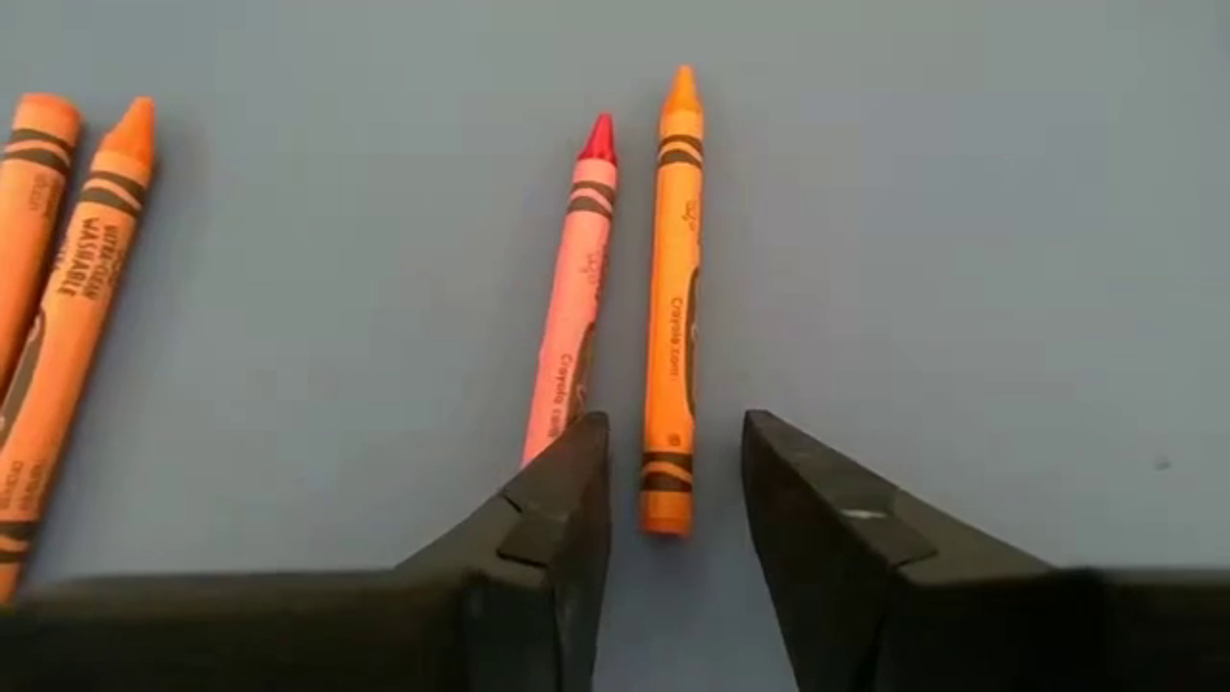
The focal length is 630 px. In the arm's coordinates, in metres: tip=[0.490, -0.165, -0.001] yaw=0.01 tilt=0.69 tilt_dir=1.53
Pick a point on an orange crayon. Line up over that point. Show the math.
Orange crayon: pixel (671, 289)
Spot straight below the gripper: (672, 452)
Error right in the picture ≈ -0.001 m
Error up in the picture ≈ 0.027 m
Picture right, in the arm's axes = (cos(yaw), sin(yaw)) = (cos(0.01), sin(0.01)) = (1.000, 0.010)
Picture up, in the arm's axes = (-sin(yaw), cos(yaw)) = (-0.010, 1.000)
Move = error right × picture right + error up × picture up = -0.001 × (1.000, 0.010) + 0.027 × (-0.010, 1.000) = (-0.001, 0.027) m
Target = tip + move = (0.490, -0.165) + (-0.001, 0.027) = (0.489, -0.138) m
Length of the move = √((-0.001)² + 0.027²) = 0.027 m
Lined up before the move (within 0.02 m)? 0.027 ≥ 0.02, so no
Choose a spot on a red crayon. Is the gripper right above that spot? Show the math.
Red crayon: pixel (573, 289)
Spot straight below the gripper: (672, 452)
Error right in the picture ≈ -0.017 m
Error up in the picture ≈ 0.026 m
Picture right, in the arm's axes = (cos(yaw), sin(yaw)) = (cos(0.01), sin(0.01)) = (1.000, 0.010)
Picture up, in the arm's axes = (-sin(yaw), cos(yaw)) = (-0.010, 1.000)
Move = error right × picture right + error up × picture up = -0.017 × (1.000, 0.010) + 0.026 × (-0.010, 1.000) = (-0.017, 0.026) m
Target = tip + move = (0.490, -0.165) + (-0.017, 0.026) = (0.473, -0.139) m
Length of the move = √((-0.017)² + 0.026²) = 0.031 m
Lined up (within 0.02 m)? 0.031 ≥ 0.02, so no
